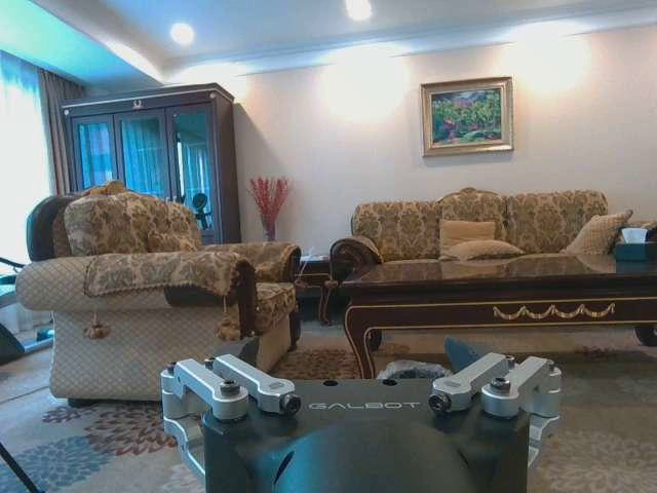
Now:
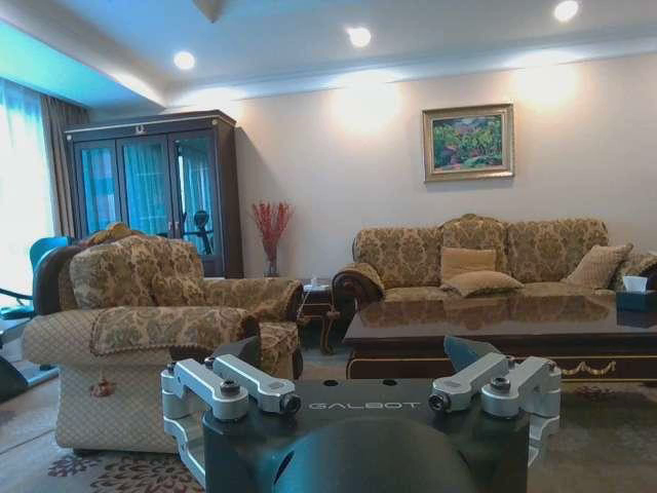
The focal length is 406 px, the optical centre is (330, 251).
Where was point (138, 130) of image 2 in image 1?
[135, 105]
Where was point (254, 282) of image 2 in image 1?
[251, 246]
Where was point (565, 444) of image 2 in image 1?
[564, 391]
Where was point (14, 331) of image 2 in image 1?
[11, 295]
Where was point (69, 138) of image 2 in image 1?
[66, 112]
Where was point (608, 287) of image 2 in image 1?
[607, 252]
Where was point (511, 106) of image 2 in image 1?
[510, 79]
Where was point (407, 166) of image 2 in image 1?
[406, 141]
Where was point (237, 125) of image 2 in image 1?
[235, 101]
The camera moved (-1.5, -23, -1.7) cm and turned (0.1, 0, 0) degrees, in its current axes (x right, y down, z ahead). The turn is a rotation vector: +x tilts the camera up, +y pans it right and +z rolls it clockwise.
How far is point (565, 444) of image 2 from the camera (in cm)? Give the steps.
In image 1: (564, 391)
Lens distortion: small
Without the rotation = (564, 391) rotated by (-0.1, 0, 0) degrees = (564, 392)
Disparity in y = 392 - 444 = -52 px
Pixels from centre = 392 - 251 = 141 px
Depth = (focal length * move down - pixels from centre * move ahead) / disparity = (406 * (-23) - 141 * (-1.7)) / (-52) = (-9338 - (-239.7)) / (-52) = -9098.3 / (-52) = 175.0 cm
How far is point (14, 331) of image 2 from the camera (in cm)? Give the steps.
In image 1: (11, 295)
Lens distortion: small
Without the rotation = (11, 295) rotated by (-0.1, 0, 0) degrees = (11, 296)
Disparity in y = 296 - 331 = -35 px
Pixels from centre = 296 - 251 = 45 px
Depth = (focal length * move down - pixels from centre * move ahead) / disparity = (406 * (-23) - 45 * (-1.7)) / (-35) = (-9338 - (-76.5)) / (-35) = -9261.5 / (-35) = 264.6 cm
